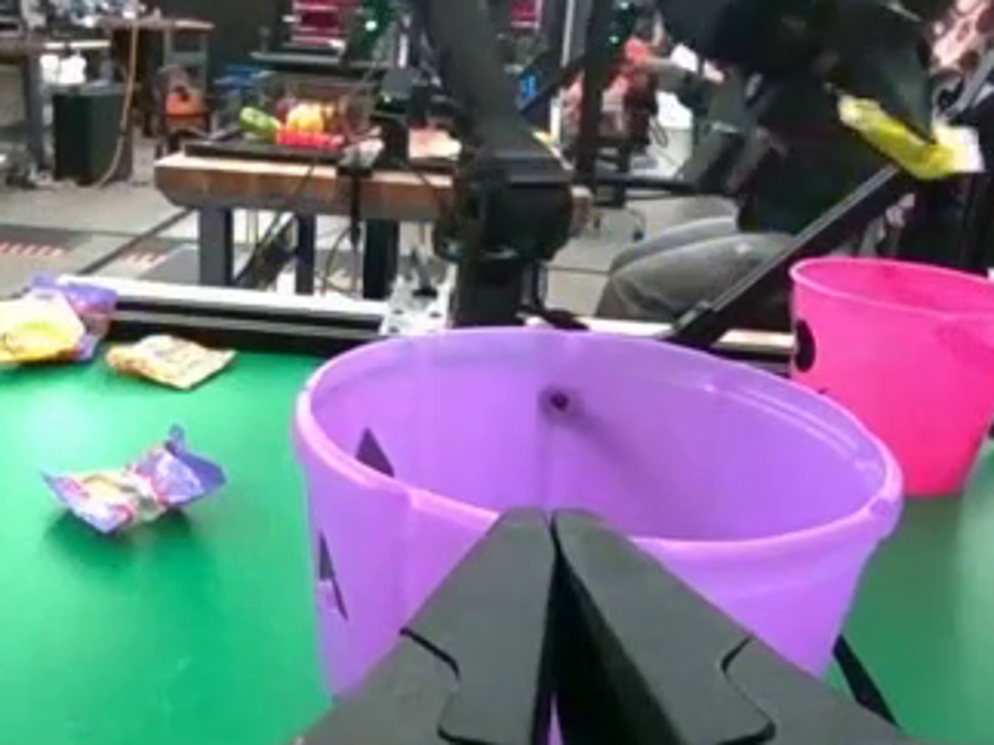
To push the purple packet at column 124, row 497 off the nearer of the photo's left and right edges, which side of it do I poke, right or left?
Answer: Right
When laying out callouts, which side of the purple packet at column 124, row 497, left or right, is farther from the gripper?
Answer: Left
